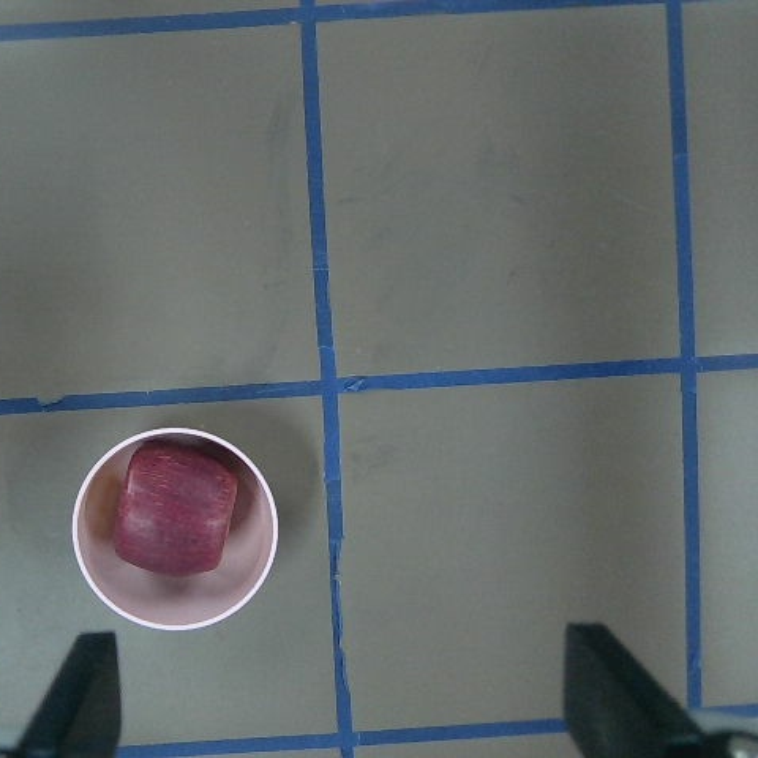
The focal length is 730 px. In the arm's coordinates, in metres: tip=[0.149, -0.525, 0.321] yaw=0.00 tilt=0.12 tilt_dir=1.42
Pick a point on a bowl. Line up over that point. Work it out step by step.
Bowl: at (158, 600)
Where the gripper would land: (297, 473)
Error right in the picture ≈ -0.089 m
Error up in the picture ≈ -0.072 m
Picture right, in the arm's axes = (cos(yaw), sin(yaw)) = (cos(0.00), sin(0.00)) = (1.000, 0.000)
Picture up, in the arm's axes = (-sin(yaw), cos(yaw)) = (0.000, 1.000)
Move = error right × picture right + error up × picture up = -0.089 × (1.000, 0.000) + (-0.072) × (0.000, 1.000) = (-0.089, -0.072) m
Target = tip + move = (0.149, -0.525) + (-0.089, -0.072) = (0.060, -0.597) m
Distance to move = √((-0.089)² + (-0.072)²) = 0.114 m
Lined up before moving (within 0.02 m)? 0.114 ≥ 0.02, so no
